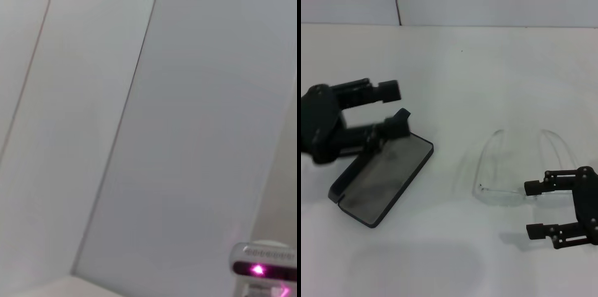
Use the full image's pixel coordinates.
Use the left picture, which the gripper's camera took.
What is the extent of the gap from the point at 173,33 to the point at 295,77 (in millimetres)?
324

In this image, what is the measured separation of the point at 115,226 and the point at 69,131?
0.310 m

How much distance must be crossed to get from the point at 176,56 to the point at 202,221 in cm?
42.3

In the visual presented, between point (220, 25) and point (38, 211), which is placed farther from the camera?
point (220, 25)

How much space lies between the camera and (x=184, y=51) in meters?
0.968

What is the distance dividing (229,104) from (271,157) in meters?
0.167

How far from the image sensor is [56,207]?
80.2 centimetres

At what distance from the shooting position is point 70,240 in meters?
0.909

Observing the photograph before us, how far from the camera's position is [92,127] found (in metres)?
0.855

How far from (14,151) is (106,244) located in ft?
1.385

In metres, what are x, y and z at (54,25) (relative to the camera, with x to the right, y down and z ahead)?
(-0.154, -0.202, 0.626)

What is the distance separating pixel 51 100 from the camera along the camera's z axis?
67.3cm

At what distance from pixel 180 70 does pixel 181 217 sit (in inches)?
14.64

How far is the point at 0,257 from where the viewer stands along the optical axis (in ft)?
2.201

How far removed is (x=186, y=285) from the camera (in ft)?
2.935

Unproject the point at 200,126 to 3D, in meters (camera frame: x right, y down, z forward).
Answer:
(0.130, -0.055, 0.944)

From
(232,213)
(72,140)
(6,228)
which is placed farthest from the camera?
(232,213)

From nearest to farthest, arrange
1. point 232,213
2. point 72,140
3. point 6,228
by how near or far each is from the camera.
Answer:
point 6,228 < point 72,140 < point 232,213

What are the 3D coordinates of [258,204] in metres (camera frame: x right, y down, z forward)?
(0.262, 0.133, 0.892)

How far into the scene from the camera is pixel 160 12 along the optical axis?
98.3cm

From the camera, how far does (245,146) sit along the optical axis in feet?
3.018

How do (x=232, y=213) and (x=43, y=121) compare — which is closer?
(x=43, y=121)
